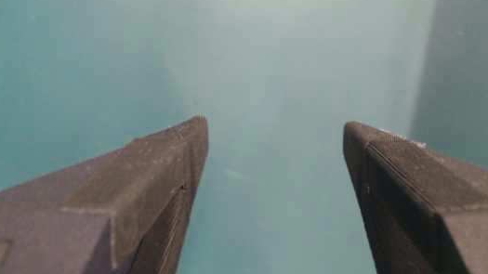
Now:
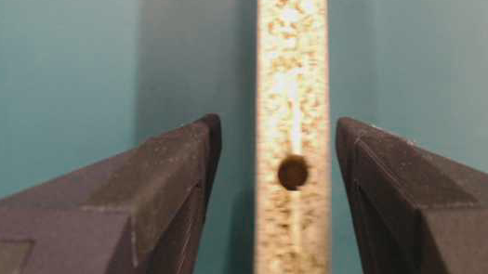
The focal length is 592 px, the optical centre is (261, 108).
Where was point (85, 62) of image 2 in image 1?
[369, 116]
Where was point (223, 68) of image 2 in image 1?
[480, 151]
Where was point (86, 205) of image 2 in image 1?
on the gripper
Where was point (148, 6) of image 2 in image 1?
[425, 87]
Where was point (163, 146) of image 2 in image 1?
on the gripper
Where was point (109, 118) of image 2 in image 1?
hidden
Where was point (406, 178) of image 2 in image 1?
on the gripper
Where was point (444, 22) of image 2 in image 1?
out of view
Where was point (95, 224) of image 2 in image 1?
on the gripper
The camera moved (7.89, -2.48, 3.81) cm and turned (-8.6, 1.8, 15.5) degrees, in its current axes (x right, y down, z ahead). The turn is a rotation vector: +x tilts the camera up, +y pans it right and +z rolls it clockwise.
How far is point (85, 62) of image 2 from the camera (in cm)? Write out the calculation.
Match in image 1: (369, 116)
Lens distortion: small
With the camera's turn undone = (369, 116) rotated by (8.6, -1.8, -15.5) degrees = (337, 1)
Shift in x = 337 - 85 = 252 px
Pixels from centre = 337 - 261 = 76 px
Depth = (focal length * move right - pixels from centre * move ahead) / shift = (592 * 7.89 - 76 * 3.81) / 252 = (4670.88 - 289.56) / 252 = 4381.32 / 252 = 17.4 cm
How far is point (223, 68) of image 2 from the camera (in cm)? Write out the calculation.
Match in image 1: (480, 151)
Lens distortion: small
With the camera's turn undone = (480, 151) rotated by (8.6, -1.8, -15.5) degrees = (452, 6)
Shift in x = 452 - 223 = 229 px
Pixels from centre = 452 - 261 = 191 px
Depth = (focal length * move right - pixels from centre * move ahead) / shift = (592 * 7.89 - 191 * 3.81) / 229 = (4670.88 - 727.71) / 229 = 3943.17 / 229 = 17.2 cm
